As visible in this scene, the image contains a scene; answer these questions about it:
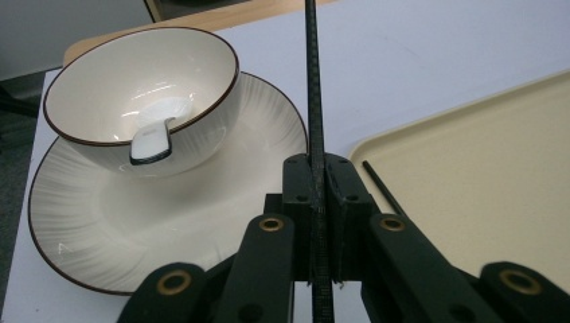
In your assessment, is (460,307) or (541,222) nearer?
(460,307)

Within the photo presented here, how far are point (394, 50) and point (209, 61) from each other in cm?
19.7

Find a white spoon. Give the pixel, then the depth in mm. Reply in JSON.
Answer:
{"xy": [153, 137], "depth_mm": 130}

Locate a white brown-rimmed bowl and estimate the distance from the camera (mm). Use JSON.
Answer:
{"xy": [94, 86], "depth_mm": 199}

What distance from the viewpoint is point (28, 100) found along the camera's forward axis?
120.5 cm

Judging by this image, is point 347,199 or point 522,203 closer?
point 347,199

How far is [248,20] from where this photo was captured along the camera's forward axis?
1.213ft

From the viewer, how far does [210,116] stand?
16.1 cm

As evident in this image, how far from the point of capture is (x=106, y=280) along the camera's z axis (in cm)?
15.6

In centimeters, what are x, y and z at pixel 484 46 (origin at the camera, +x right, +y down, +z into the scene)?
(20.6, -11.9, 30.0)

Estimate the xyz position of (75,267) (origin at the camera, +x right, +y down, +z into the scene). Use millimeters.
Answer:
(-116, 59, 161)

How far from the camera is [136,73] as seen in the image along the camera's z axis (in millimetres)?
213

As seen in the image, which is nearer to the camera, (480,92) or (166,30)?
(166,30)

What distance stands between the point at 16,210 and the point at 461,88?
127.4cm

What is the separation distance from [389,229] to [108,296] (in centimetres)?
18.1

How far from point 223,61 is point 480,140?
204mm

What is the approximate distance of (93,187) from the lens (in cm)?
21.0

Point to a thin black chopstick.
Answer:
[312, 101]

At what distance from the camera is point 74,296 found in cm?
17.5

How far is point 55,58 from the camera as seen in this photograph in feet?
3.768
